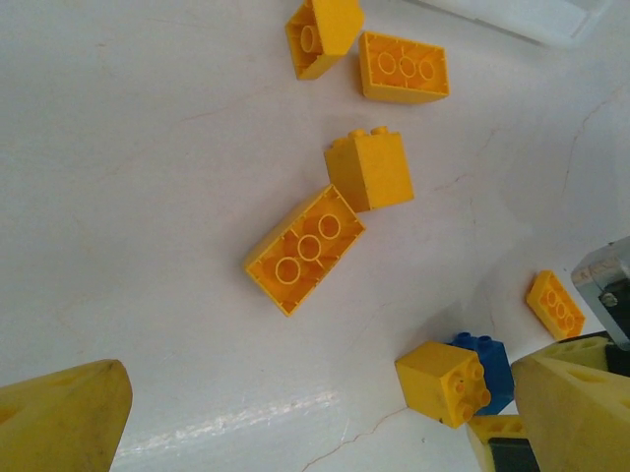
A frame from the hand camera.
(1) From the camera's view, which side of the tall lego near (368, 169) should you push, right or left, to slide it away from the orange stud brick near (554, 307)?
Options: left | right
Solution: right
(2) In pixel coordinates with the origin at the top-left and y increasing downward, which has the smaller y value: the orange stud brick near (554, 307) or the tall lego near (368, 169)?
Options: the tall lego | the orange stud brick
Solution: the tall lego
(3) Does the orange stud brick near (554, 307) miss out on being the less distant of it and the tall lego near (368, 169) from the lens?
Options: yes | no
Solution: yes
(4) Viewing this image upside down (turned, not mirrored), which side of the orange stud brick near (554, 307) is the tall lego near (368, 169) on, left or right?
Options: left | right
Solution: right
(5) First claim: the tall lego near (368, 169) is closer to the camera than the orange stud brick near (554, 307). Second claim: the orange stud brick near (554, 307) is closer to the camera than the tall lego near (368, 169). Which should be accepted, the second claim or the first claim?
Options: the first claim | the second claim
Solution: the first claim
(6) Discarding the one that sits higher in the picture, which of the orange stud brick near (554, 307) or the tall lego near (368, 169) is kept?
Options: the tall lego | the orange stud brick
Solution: the orange stud brick
